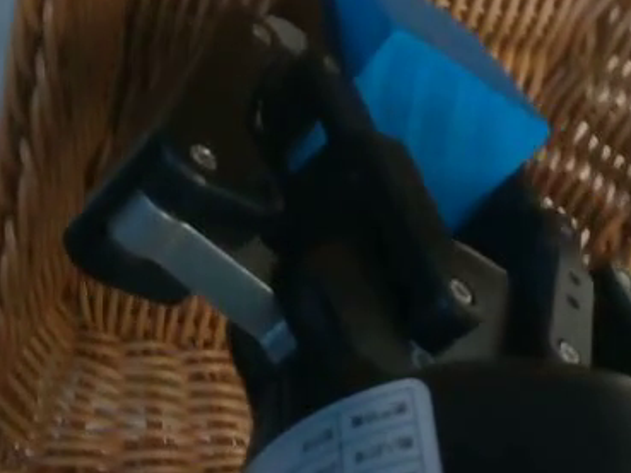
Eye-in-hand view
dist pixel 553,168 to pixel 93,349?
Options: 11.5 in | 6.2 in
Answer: 6.2 in
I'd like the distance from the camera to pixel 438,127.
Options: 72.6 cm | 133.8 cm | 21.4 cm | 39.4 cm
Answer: 21.4 cm
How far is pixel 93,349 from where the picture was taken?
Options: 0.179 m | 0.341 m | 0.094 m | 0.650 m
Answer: 0.341 m
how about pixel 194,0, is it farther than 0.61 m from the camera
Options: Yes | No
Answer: No
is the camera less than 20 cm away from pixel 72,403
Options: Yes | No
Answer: No
